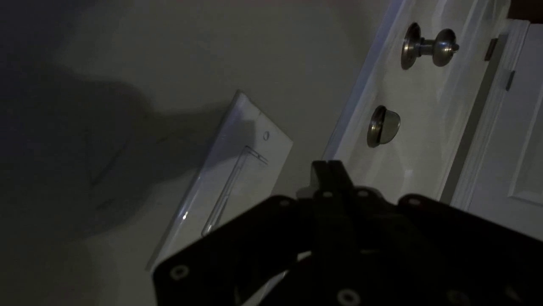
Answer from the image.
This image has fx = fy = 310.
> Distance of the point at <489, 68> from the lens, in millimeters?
approximately 1418 mm
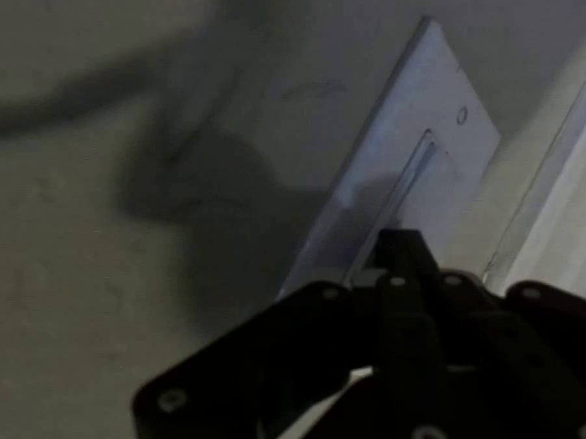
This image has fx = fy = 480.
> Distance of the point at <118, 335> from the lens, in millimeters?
approximately 124 mm
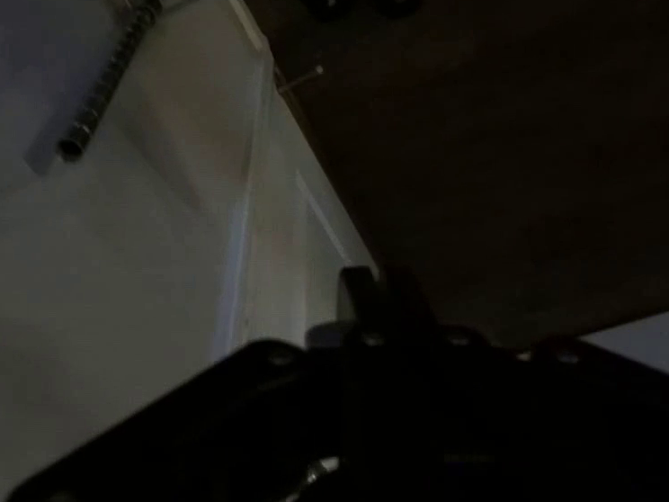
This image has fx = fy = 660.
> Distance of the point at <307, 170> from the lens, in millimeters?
approximately 1317 mm
